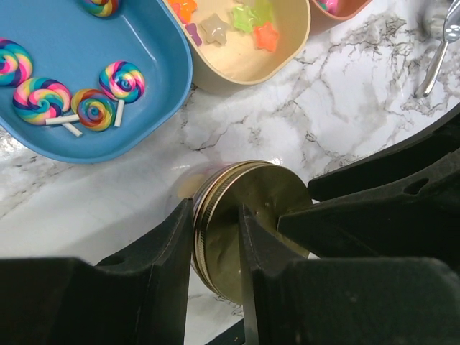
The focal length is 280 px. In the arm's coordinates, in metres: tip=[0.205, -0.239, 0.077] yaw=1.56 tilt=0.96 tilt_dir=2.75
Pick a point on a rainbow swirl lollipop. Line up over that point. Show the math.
Rainbow swirl lollipop: at (16, 67)
Where the gripper would land: (219, 211)
Error right in the picture ~ -0.096 m
Error up in the picture ~ 0.078 m
Picture right, in the arm's axes = (cos(yaw), sin(yaw)) = (cos(1.56), sin(1.56)) = (0.011, 1.000)
Picture up, in the arm's axes = (-sin(yaw), cos(yaw)) = (-1.000, 0.011)
Move = error right * picture right + error up * picture up = -0.096 * (0.011, 1.000) + 0.078 * (-1.000, 0.011) = (-0.079, -0.095) m
Target = tip + move = (0.205, -0.239) + (-0.079, -0.095) = (0.126, -0.334) m
Distance to move = sqrt((-0.079)**2 + (-0.095)**2) = 0.124 m
Lined up before the move (within 0.02 m)? 0.124 >= 0.02, so no
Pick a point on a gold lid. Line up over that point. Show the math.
Gold lid: at (269, 188)
Where the gripper would land: (219, 211)
Error right in the picture ~ 0.031 m
Error up in the picture ~ 0.011 m
Picture right, in the arm's axes = (cos(yaw), sin(yaw)) = (cos(1.56), sin(1.56)) = (0.011, 1.000)
Picture up, in the arm's axes = (-sin(yaw), cos(yaw)) = (-1.000, 0.011)
Move = error right * picture right + error up * picture up = 0.031 * (0.011, 1.000) + 0.011 * (-1.000, 0.011) = (-0.011, 0.031) m
Target = tip + move = (0.205, -0.239) + (-0.011, 0.031) = (0.194, -0.208) m
Distance to move = sqrt((-0.011)**2 + 0.031**2) = 0.033 m
Lined up before the move (within 0.02 m)? 0.033 >= 0.02, so no
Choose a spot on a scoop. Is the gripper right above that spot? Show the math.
Scoop: at (441, 26)
Where the gripper would land: (219, 211)
Error right in the picture ~ 0.294 m
Error up in the picture ~ 0.183 m
Picture right, in the arm's axes = (cos(yaw), sin(yaw)) = (cos(1.56), sin(1.56)) = (0.011, 1.000)
Picture up, in the arm's axes = (-sin(yaw), cos(yaw)) = (-1.000, 0.011)
Move = error right * picture right + error up * picture up = 0.294 * (0.011, 1.000) + 0.183 * (-1.000, 0.011) = (-0.180, 0.296) m
Target = tip + move = (0.205, -0.239) + (-0.180, 0.296) = (0.025, 0.057) m
Distance to move = sqrt((-0.180)**2 + 0.296**2) = 0.346 m
Lined up (within 0.02 m)? 0.346 >= 0.02, so no
